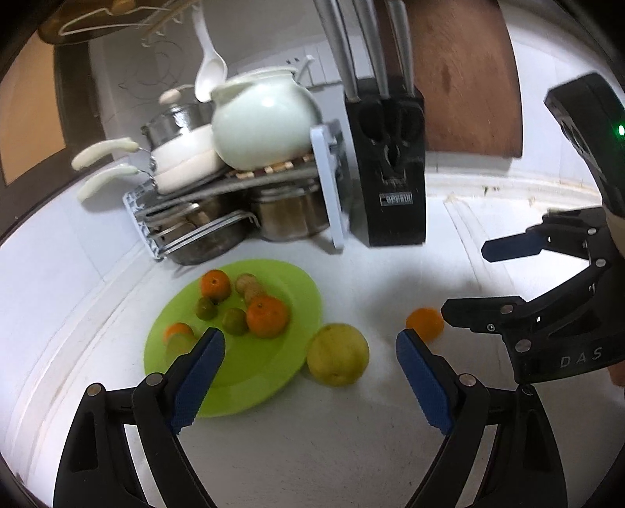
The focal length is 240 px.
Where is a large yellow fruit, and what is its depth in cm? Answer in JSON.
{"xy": [338, 360], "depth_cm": 16.1}
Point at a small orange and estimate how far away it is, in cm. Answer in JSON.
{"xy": [425, 323], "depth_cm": 18.5}
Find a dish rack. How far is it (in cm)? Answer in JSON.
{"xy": [329, 185], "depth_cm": 26.7}
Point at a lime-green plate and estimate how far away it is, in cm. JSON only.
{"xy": [250, 375], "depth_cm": 20.0}
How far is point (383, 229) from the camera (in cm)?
31.1
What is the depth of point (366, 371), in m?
0.19
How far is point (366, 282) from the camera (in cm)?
27.9
